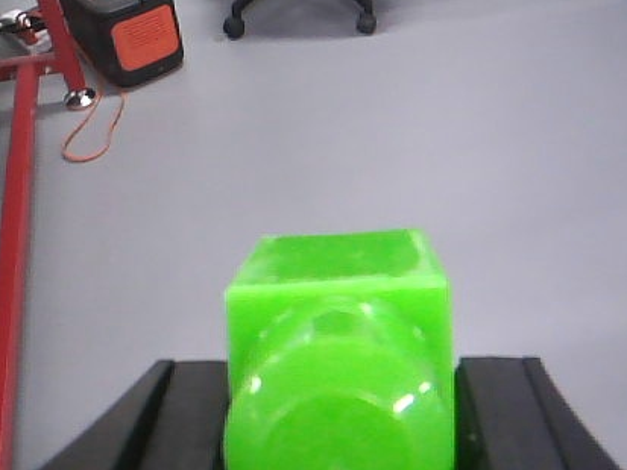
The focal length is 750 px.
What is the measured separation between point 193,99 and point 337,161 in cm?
44.5

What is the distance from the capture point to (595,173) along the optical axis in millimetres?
1678

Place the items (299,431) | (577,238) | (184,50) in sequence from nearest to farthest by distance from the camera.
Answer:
(299,431), (577,238), (184,50)

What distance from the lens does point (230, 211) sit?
65.28 inches

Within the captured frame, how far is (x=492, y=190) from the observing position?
1662mm

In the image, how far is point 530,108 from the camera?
6.037ft

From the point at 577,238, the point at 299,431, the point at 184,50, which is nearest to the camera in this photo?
the point at 299,431

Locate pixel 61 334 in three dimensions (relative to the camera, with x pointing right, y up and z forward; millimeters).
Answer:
(-481, -189, 1465)

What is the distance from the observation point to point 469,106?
185.6 cm

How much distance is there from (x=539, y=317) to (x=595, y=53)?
0.90m

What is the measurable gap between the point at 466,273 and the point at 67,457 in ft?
4.79

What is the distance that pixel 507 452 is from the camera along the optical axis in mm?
91

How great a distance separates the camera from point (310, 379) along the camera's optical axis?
0.09m

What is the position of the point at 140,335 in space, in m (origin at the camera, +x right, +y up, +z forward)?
(-0.329, -0.191, 1.452)

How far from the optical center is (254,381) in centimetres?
9.6

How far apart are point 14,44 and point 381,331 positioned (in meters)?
2.23

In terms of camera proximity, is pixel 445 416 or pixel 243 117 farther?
pixel 243 117

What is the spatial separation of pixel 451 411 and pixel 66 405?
1373 millimetres

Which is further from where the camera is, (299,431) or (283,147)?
(283,147)

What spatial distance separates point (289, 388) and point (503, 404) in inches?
1.15

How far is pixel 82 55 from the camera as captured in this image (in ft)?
6.66

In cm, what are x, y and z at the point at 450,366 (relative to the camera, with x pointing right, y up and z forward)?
(1.8, -1.8, 10.1)
